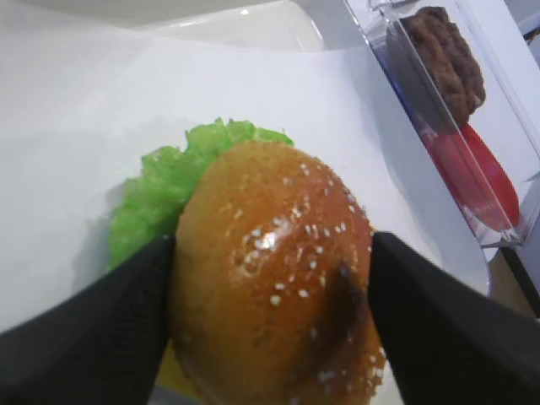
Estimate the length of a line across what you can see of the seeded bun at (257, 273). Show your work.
Physical size: about 5.4 cm
Opposite edges: (173, 273), (368, 273)
Apparent size = 368 - 173 = 195 px
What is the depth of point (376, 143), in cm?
29.3
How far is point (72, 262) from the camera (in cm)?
15.1
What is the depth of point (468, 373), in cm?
6.6
